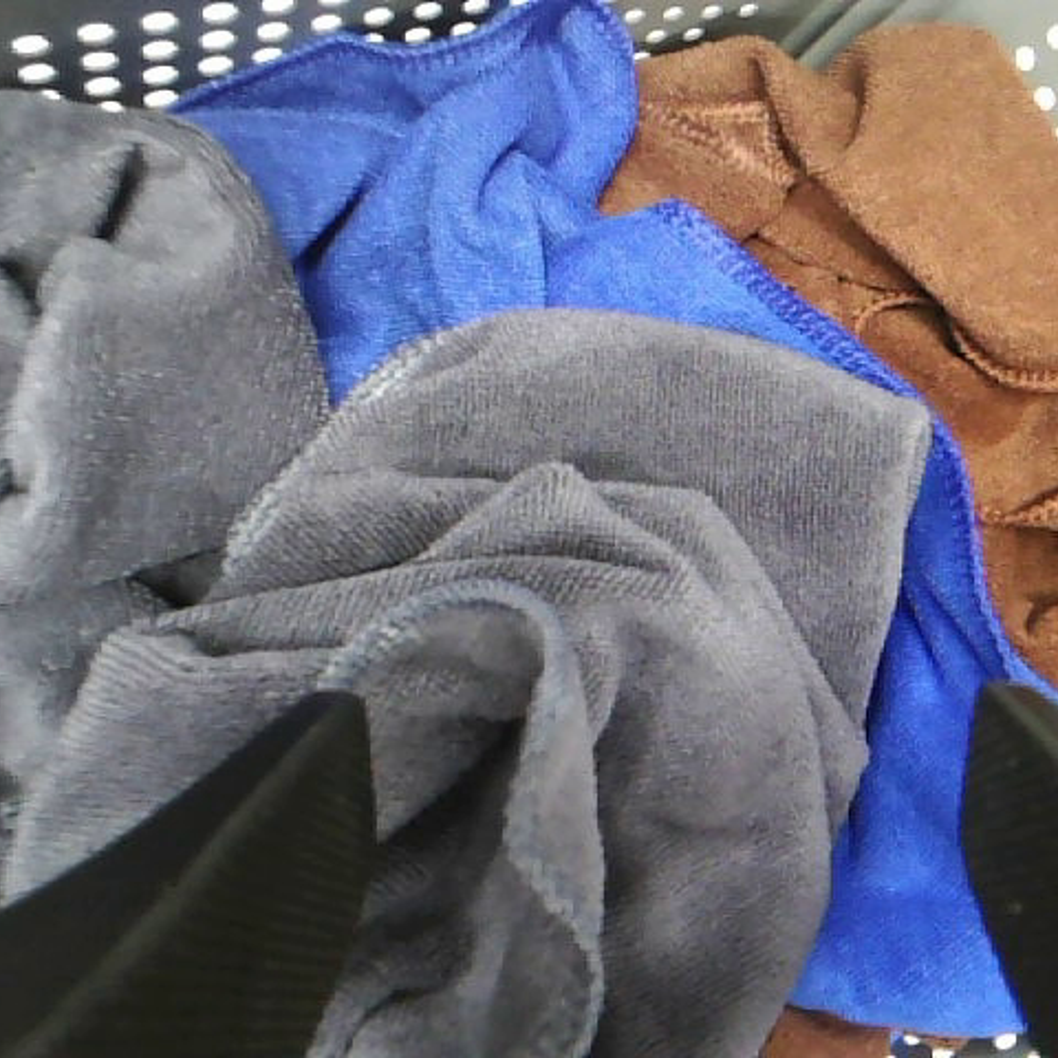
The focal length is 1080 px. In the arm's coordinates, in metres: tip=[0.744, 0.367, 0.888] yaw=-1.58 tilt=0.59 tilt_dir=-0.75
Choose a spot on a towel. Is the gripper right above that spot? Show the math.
Towel: pixel (605, 629)
Spot straight below the gripper: (600, 738)
Offset right in the picture ≈ 0.015 m
Offset up in the picture ≈ 0.010 m
Picture right, in the arm's axes = (cos(yaw), sin(yaw)) = (cos(-1.58), sin(-1.58)) = (-0.009, -1.000)
Picture up, in the arm's axes = (-sin(yaw), cos(yaw)) = (1.000, -0.009)
Move = offset right × picture right + offset up × picture up = 0.015 × (-0.009, -1.000) + 0.010 × (1.000, -0.009) = (0.010, -0.015) m
Target = tip + move = (0.744, 0.367) + (0.010, -0.015) = (0.754, 0.352) m
Length of the move = √(0.010² + (-0.015)²) = 0.018 m
Lined up (within 0.02 m)? 0.018 < 0.02, so yes
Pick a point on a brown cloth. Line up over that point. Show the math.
Brown cloth: pixel (902, 186)
Spot straight below the gripper: (600, 738)
Offset right in the picture ≈ 0.098 m
Offset up in the picture ≈ 0.106 m
Picture right, in the arm's axes = (cos(yaw), sin(yaw)) = (cos(-1.58), sin(-1.58)) = (-0.009, -1.000)
Picture up, in the arm's axes = (-sin(yaw), cos(yaw)) = (1.000, -0.009)
Move = offset right × picture right + offset up × picture up = 0.098 × (-0.009, -1.000) + 0.106 × (1.000, -0.009) = (0.105, -0.099) m
Target = tip + move = (0.744, 0.367) + (0.105, -0.099) = (0.849, 0.268) m
Length of the move = √(0.105² + (-0.099)²) = 0.144 m
Lined up already (within 0.02 m)? 0.144 ≥ 0.02, so no
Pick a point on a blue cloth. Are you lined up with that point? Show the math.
Blue cloth: pixel (428, 177)
Spot straight below the gripper: (600, 738)
Offset right in the picture ≈ -0.005 m
Offset up in the picture ≈ 0.096 m
Picture right, in the arm's axes = (cos(yaw), sin(yaw)) = (cos(-1.58), sin(-1.58)) = (-0.009, -1.000)
Picture up, in the arm's axes = (-sin(yaw), cos(yaw)) = (1.000, -0.009)
Move = offset right × picture right + offset up × picture up = -0.005 × (-0.009, -1.000) + 0.096 × (1.000, -0.009) = (0.096, 0.004) m
Target = tip + move = (0.744, 0.367) + (0.096, 0.004) = (0.840, 0.371) m
Length of the move = √(0.096² + 0.004²) = 0.096 m
Lined up (within 0.02 m)? 0.096 ≥ 0.02, so no
